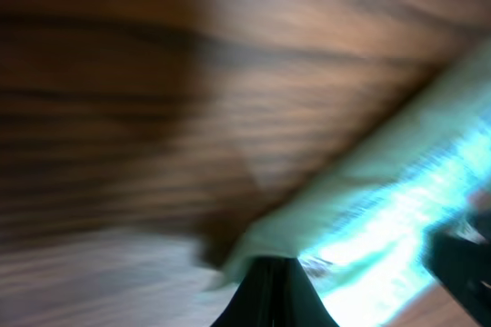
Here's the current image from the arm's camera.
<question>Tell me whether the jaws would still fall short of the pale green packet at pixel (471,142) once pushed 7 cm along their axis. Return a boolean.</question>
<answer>False</answer>
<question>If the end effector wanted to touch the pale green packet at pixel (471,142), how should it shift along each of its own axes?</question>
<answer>Right by 0.074 m; up by 0.031 m; forward by 0.031 m.</answer>
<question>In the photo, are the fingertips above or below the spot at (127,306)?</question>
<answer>Above.</answer>
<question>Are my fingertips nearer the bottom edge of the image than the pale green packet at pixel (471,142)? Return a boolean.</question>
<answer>True.</answer>
